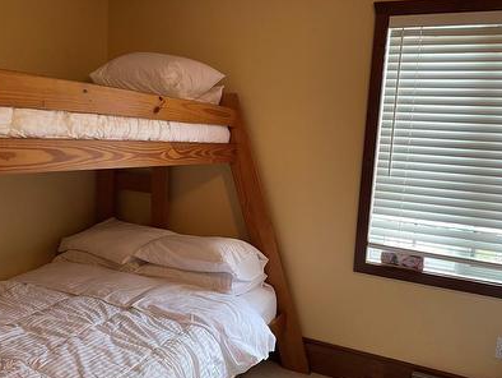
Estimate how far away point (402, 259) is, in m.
2.367
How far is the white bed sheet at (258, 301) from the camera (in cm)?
244.2
